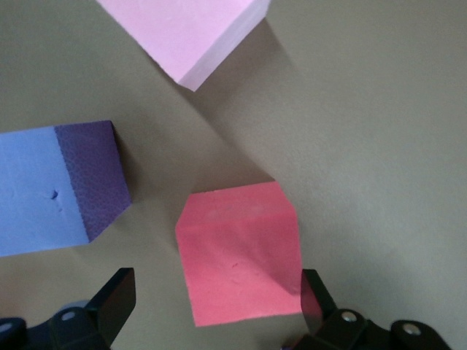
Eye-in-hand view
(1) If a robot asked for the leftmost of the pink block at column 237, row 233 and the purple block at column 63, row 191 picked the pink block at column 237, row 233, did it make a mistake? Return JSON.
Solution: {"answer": "yes"}
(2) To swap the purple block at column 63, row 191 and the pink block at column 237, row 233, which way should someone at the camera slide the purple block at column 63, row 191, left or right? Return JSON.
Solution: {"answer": "right"}
